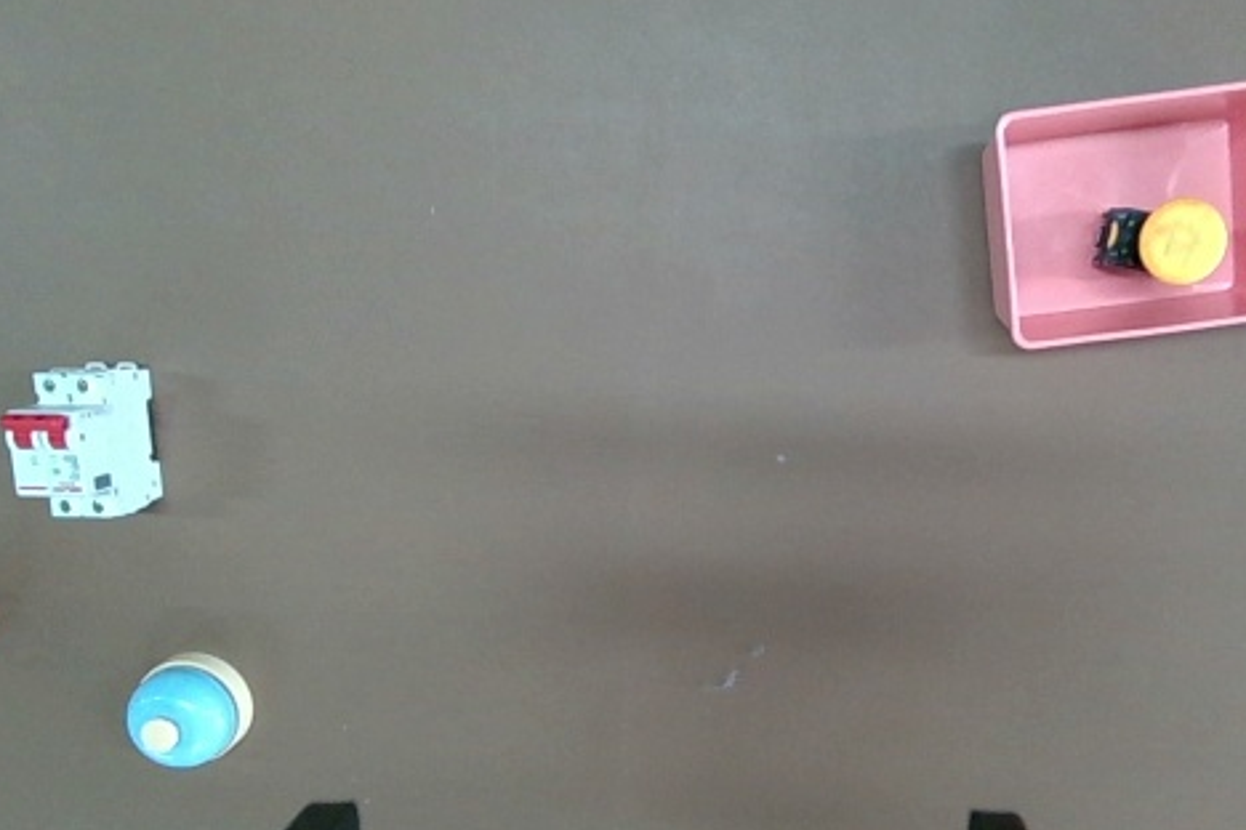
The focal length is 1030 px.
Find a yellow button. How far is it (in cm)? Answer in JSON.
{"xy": [1180, 243], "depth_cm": 46.6}
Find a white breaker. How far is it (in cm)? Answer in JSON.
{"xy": [81, 450], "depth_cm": 51.5}
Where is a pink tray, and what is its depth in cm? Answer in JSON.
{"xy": [1228, 144], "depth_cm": 53.2}
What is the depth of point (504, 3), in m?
0.53
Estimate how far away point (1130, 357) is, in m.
0.56
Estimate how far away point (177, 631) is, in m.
0.60
